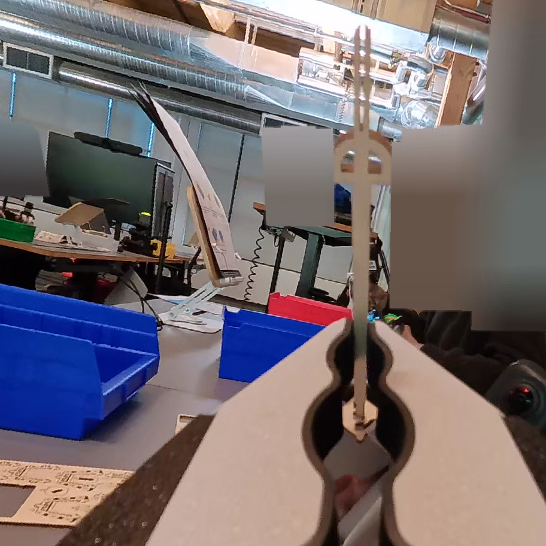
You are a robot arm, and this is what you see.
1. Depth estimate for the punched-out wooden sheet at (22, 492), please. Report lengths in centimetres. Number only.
38
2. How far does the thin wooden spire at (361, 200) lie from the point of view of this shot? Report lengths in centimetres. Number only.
11
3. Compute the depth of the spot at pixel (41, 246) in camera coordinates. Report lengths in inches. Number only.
131
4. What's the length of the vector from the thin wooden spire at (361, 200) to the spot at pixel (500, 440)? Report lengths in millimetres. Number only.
58
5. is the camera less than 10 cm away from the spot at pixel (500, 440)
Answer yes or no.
yes
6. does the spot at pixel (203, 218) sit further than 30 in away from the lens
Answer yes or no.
yes
